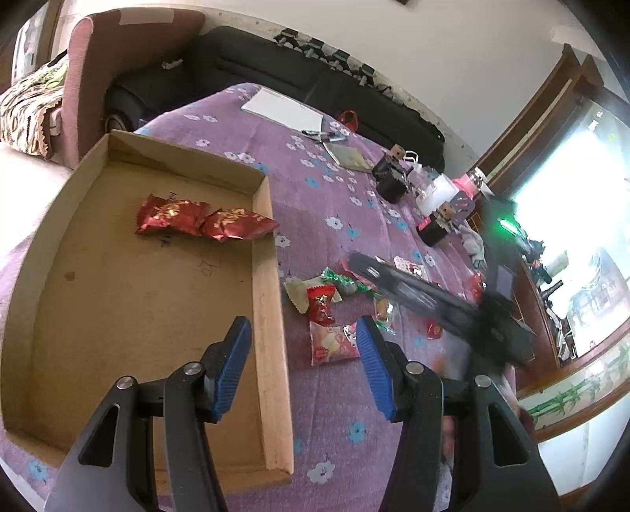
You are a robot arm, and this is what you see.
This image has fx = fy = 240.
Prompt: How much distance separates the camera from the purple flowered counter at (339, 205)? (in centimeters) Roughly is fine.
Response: 37

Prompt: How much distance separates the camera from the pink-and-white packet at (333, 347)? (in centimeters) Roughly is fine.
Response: 21

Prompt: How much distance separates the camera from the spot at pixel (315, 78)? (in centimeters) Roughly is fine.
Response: 116

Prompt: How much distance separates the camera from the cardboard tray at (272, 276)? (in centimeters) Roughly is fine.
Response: 21

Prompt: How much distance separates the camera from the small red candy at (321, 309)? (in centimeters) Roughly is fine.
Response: 23

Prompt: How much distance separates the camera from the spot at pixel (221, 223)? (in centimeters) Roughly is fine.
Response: 21

